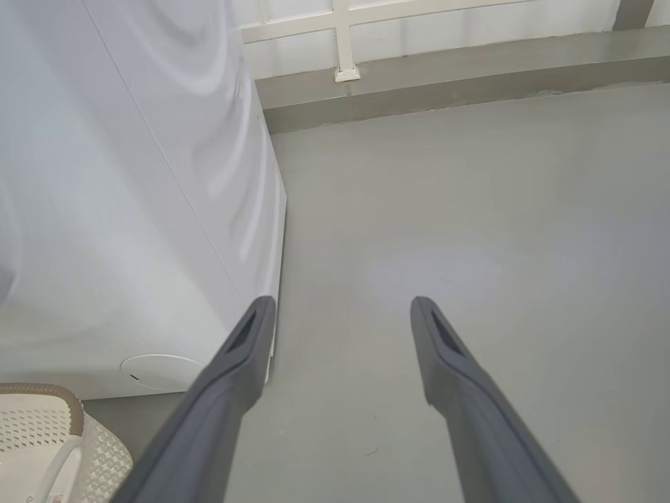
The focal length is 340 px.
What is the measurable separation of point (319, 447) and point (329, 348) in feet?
0.419

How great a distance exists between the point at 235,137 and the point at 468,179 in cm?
49.3

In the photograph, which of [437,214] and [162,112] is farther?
[437,214]

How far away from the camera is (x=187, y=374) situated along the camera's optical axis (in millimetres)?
396

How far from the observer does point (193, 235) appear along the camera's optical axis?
295 mm

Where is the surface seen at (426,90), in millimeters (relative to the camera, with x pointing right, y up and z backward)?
(245, 428, -904)

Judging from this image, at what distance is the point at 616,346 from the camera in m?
0.422

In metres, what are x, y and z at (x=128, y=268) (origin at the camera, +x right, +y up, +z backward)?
(-0.164, -0.014, -0.268)

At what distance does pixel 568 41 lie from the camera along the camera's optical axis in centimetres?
101.0

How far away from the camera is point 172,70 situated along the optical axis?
0.283 meters

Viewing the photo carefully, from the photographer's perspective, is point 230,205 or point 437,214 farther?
point 437,214

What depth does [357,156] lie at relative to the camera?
841 mm

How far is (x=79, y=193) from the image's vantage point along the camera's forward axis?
0.217m

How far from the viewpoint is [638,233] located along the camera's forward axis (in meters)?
0.546

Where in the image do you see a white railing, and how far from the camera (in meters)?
(343, 42), 0.869 meters

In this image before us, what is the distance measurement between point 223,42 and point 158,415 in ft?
1.568

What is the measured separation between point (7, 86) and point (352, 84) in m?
0.895

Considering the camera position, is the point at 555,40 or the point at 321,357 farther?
the point at 555,40
